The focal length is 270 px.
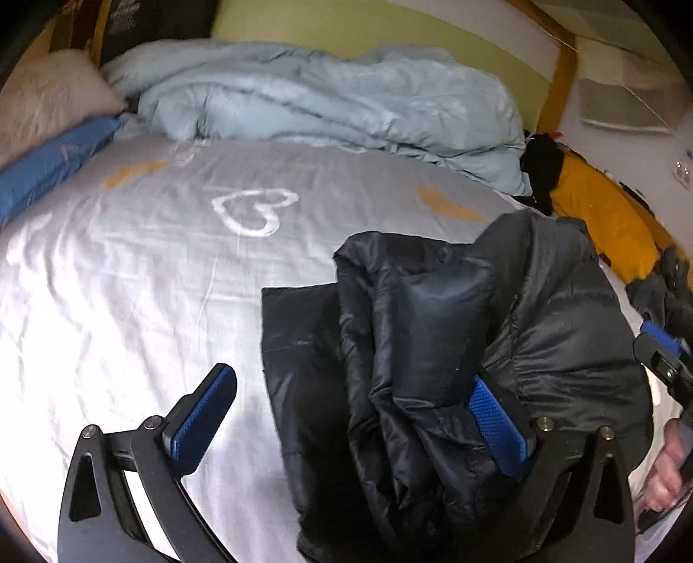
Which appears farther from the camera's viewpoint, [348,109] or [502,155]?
[502,155]

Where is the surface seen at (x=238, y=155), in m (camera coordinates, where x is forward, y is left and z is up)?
(0.438, 0.205, 0.254)

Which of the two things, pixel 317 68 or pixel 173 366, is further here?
pixel 317 68

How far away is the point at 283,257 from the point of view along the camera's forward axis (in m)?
0.257

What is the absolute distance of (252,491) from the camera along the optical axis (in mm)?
110

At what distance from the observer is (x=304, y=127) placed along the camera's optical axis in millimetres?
501

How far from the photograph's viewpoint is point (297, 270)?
0.813ft

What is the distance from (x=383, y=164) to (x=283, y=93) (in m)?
0.271

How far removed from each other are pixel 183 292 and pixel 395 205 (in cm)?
31.4

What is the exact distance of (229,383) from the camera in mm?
100

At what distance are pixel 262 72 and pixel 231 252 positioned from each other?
492 millimetres

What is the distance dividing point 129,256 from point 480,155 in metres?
0.767

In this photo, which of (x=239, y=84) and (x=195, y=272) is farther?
(x=239, y=84)

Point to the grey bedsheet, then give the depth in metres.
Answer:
(130, 282), 0.182 metres

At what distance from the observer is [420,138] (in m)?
0.542

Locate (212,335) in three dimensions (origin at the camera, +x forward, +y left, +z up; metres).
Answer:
(0.174, 0.096, -0.035)

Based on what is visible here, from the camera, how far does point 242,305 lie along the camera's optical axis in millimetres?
203

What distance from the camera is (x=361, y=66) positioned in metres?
0.513
